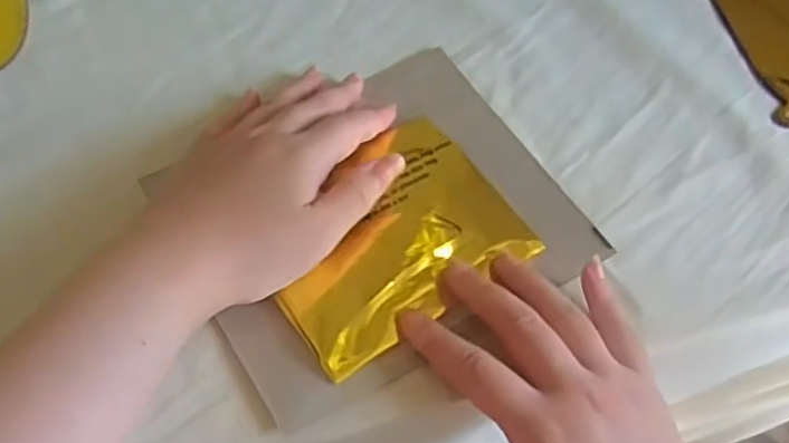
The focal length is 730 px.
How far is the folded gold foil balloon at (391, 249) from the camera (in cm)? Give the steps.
Edges: (280, 311), (485, 177)
Physical size: about 12.4 cm
Size in the image = sqrt((485 - 280)^2 + (311 - 177)^2) = 245 px
Distance = focal length * physical size / size in the image = 730 * 12.4 / 245 = 36.9 cm
